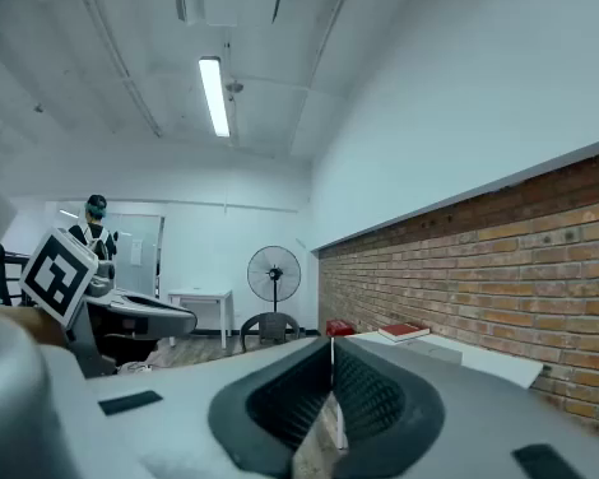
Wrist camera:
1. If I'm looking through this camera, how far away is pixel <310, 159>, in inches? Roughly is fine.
134 in, roughly.
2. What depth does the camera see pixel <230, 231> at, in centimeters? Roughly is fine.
Depth: 307 cm.
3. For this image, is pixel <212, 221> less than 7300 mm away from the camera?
yes
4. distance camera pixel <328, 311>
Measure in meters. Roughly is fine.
Close to 2.44 m.
